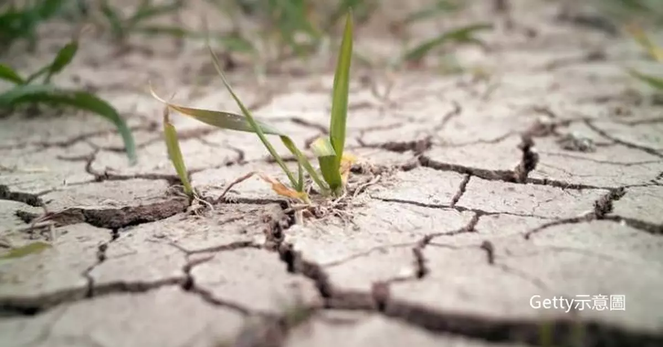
Depth estimate for the green grass blade at (x=341, y=91), please.
1) 111 cm
2) 31 cm
3) 59 cm
4) 209 cm

3)

Tell me the distance from the viewpoint to the yellowed leaf at (x=284, y=188).
1) 58 cm
2) 32 cm

1)

What depth does the camera see point (x=403, y=262) at?
1) 52 cm
2) 109 cm

1)

Check whether the distance from the camera to point (x=569, y=261) is below 30 cm.
1) No
2) Yes

1)

